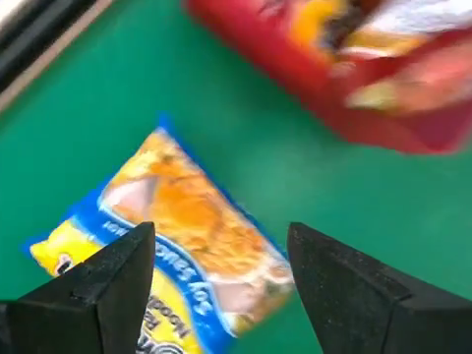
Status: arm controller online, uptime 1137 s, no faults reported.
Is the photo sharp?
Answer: No, the photo is quite blurry.
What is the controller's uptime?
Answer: The controller's uptime is 1137 s.
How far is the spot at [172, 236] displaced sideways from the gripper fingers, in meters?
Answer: left: 0.022
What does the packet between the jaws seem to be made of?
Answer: It seems to be made of thin, shiny plastic.
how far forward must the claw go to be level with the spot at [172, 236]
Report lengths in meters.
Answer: 0.063
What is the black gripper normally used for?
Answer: Grasping and picking up objects
